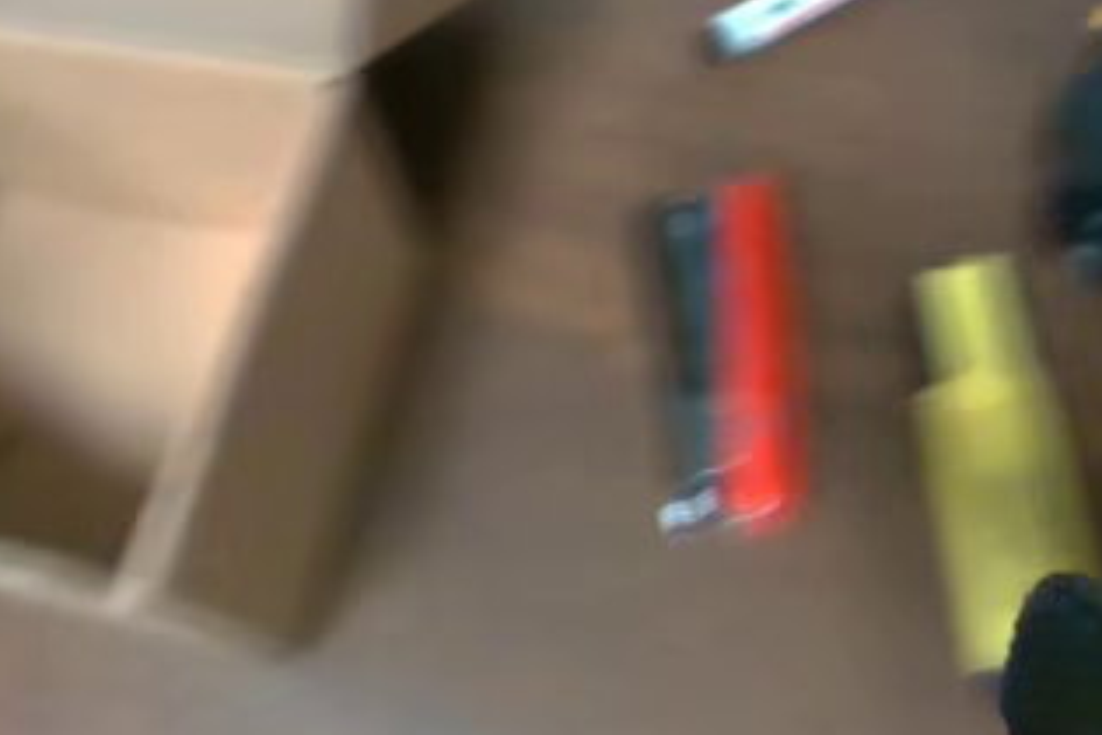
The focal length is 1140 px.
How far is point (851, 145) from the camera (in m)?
0.363
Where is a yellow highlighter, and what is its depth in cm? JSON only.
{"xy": [1005, 488], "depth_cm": 29.6}
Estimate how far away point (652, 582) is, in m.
0.315
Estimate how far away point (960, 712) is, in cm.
28.7
